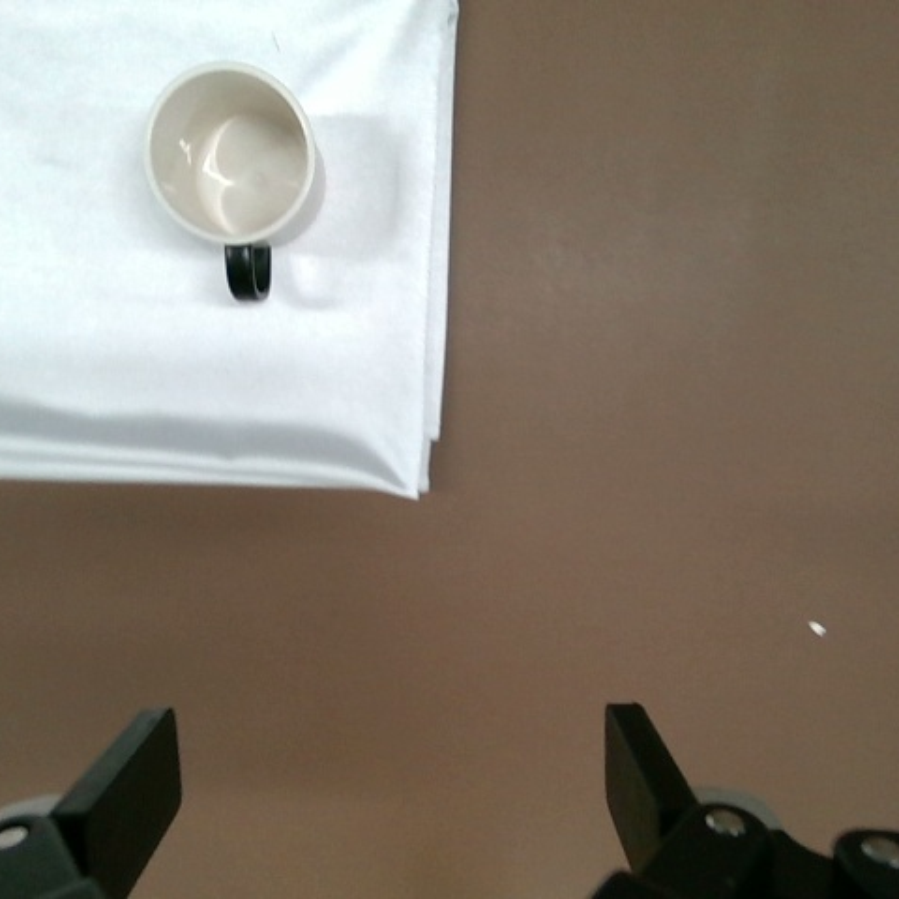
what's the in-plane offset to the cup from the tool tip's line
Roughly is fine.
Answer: left by 5 in, up by 9 in
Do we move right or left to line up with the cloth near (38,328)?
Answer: left
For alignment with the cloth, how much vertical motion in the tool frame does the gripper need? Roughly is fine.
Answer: up by 4 in
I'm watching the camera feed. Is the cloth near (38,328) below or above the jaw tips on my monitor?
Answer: above
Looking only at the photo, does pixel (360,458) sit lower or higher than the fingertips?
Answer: higher
